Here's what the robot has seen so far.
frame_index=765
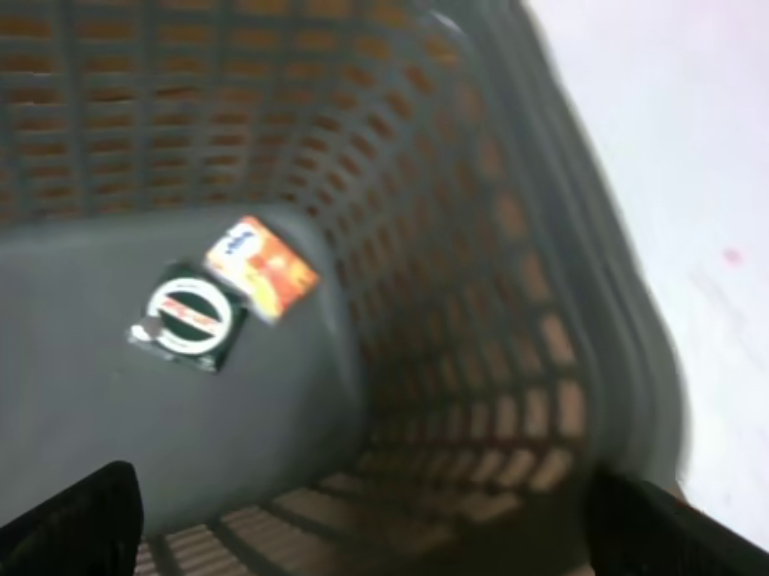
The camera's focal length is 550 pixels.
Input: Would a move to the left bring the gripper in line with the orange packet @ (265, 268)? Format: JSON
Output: {"estimate": true}
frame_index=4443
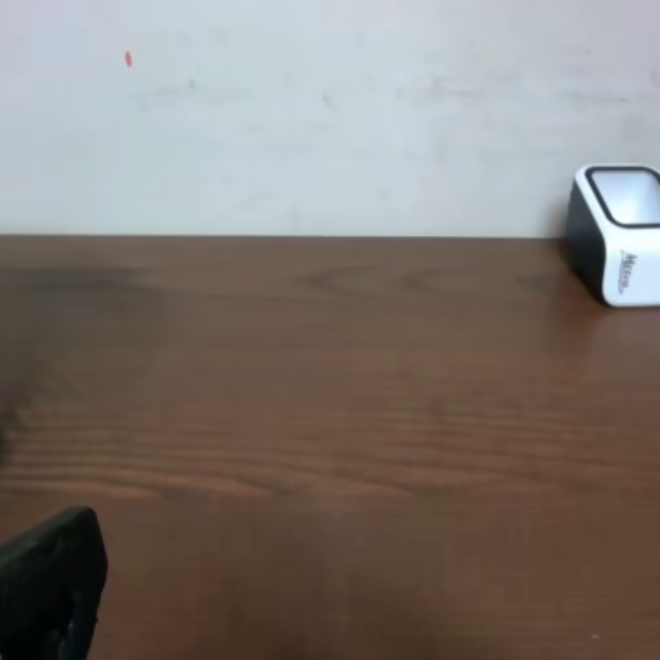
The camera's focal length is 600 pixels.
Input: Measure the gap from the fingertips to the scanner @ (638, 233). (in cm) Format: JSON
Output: {"estimate_cm": 45.0}
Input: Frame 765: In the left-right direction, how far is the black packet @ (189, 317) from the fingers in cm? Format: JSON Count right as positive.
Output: {"right_cm": -12.5}
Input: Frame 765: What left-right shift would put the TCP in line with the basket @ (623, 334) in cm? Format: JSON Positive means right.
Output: {"right_cm": 11.6}
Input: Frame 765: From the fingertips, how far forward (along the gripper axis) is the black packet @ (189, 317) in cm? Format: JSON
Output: {"estimate_cm": 28.3}
